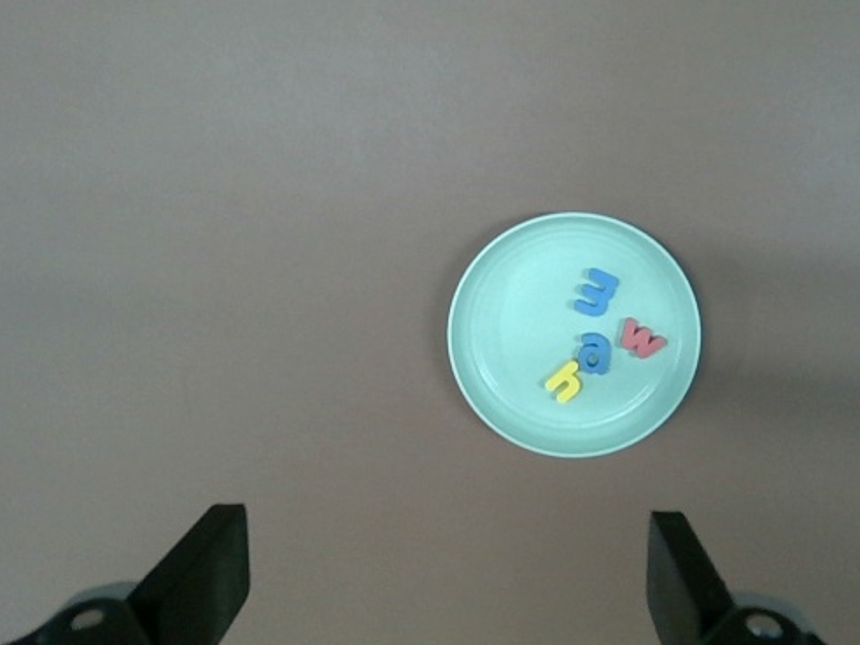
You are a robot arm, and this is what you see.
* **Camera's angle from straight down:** 16°
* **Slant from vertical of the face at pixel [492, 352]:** 76°
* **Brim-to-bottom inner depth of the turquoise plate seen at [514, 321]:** 0.9 in
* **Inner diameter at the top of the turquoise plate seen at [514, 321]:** 7.4 in
